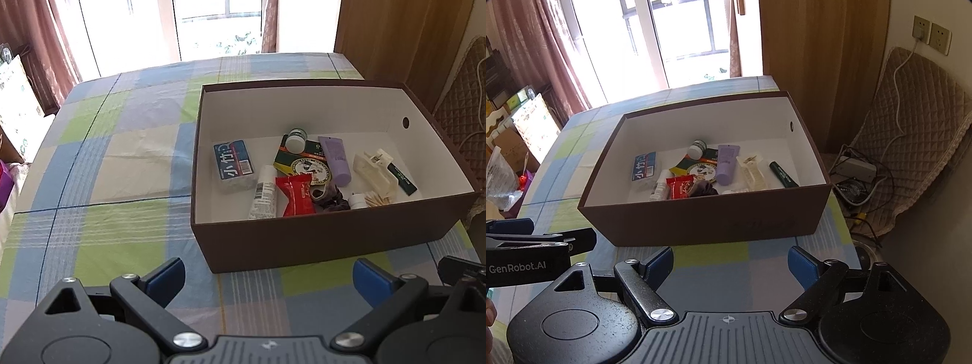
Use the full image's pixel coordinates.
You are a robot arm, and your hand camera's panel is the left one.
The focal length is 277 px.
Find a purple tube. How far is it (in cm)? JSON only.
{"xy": [336, 159], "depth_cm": 42.1}
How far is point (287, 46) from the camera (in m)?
1.213
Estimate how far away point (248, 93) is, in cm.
40.3
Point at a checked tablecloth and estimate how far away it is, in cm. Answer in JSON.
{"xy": [108, 151], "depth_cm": 46.2}
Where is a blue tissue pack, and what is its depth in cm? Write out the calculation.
Location: (234, 165)
Opposite edges: (216, 163), (248, 156)
Span in pixels = sqrt((248 - 216)^2 + (163 - 156)^2) = 33 px
Real span ≈ 4.8 cm
Distance = focal length * real span / span in pixels = 277 * 4.8 / 33 = 40.3 cm
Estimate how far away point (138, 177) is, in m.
0.426
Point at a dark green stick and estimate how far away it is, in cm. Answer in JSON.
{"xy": [404, 179], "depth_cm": 42.1}
